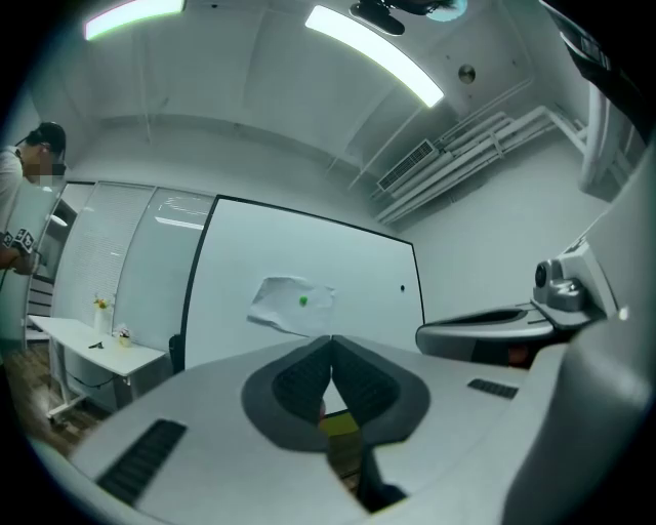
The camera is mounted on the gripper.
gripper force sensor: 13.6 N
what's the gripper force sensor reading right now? the gripper force sensor reads 13.6 N.
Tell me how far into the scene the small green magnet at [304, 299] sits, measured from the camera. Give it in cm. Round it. 57 cm
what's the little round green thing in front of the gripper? a small magnet
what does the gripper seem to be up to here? it seems to be working with a white sheet stuck on a whiteboard.
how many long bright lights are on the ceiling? there are two long bright lights on the ceiling.
